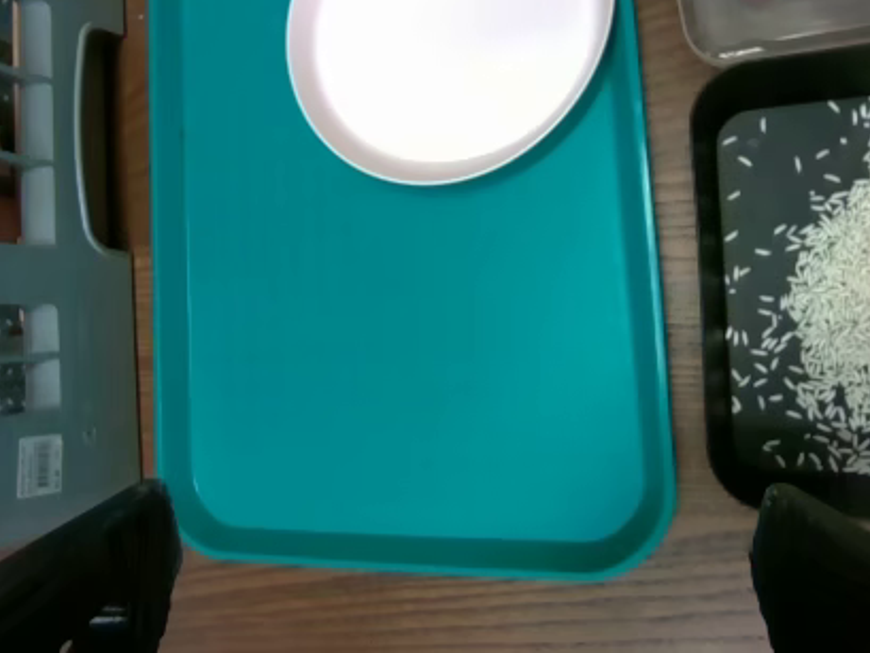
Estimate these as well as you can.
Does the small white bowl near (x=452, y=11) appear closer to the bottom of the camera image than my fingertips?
No.
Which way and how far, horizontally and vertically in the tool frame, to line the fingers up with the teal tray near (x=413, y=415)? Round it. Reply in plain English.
The alignment correction needed for the teal tray near (x=413, y=415) in the gripper's own frame is 1 inch to the left and 6 inches down.
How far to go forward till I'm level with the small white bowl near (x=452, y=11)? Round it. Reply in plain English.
Along the gripper's pointing direction, the small white bowl near (x=452, y=11) lies ahead of the fingertips by 13 inches.
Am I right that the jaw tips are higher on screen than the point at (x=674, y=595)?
Yes.
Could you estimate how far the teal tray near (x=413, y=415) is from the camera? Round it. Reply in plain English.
From where the picture was taken, the teal tray near (x=413, y=415) is about 15 inches away.
